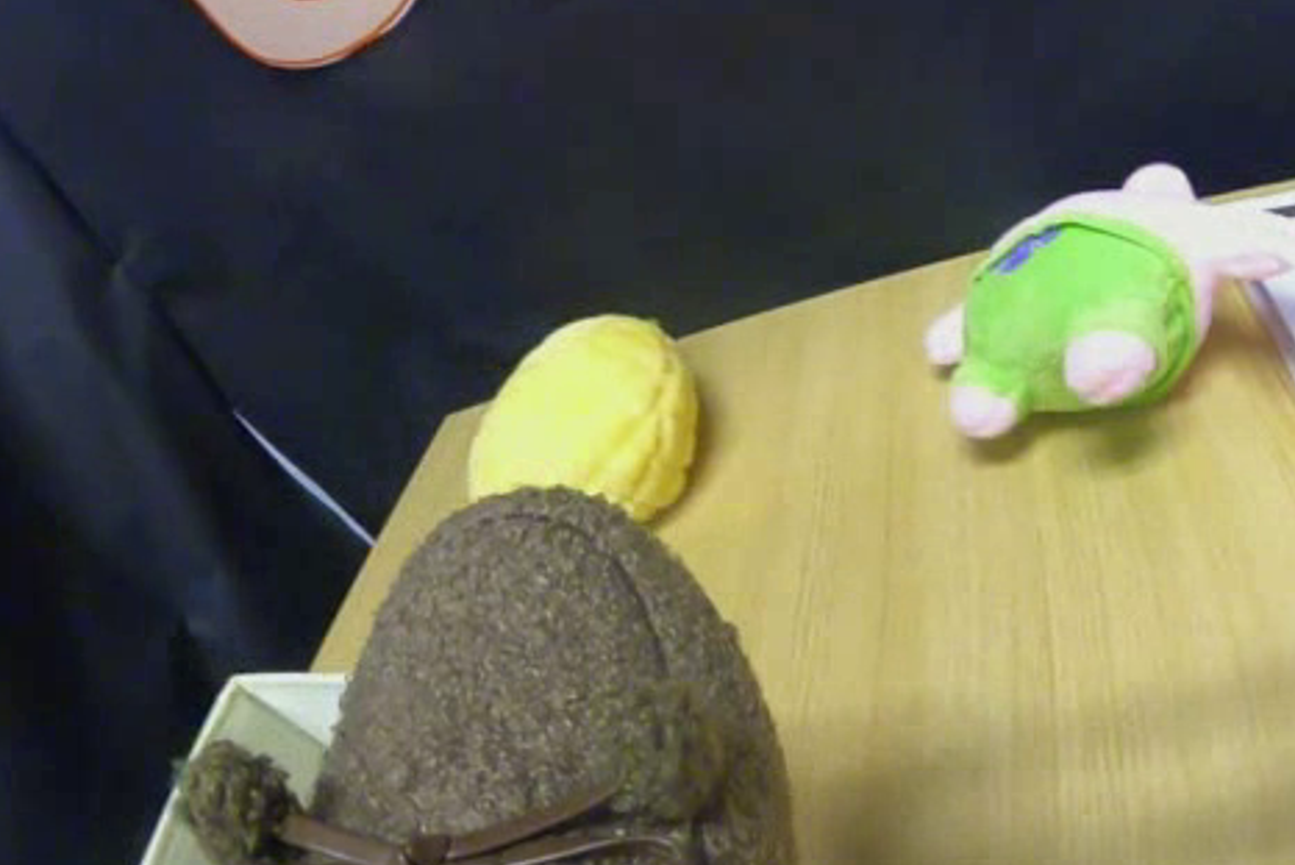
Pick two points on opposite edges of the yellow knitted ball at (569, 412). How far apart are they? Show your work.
Actual span ≈ 13.1 cm
Opposite edges: (494, 403), (701, 429)
Span in pixels = √((701 - 494)² + (429 - 403)²) = 209 px
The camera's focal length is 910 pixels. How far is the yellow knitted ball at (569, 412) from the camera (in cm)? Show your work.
Distance from the camera = focal length × actual span / span in pixels = 910 × 13.1 / 209 = 57.0 cm
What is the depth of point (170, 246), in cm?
80.8
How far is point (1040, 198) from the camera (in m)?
0.68
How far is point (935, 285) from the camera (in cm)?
65.4
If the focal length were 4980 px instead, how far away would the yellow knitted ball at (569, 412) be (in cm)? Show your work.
Distance from the camera = focal length × actual span / span in pixels = 4980 × 13.1 / 209 = 312.1 cm
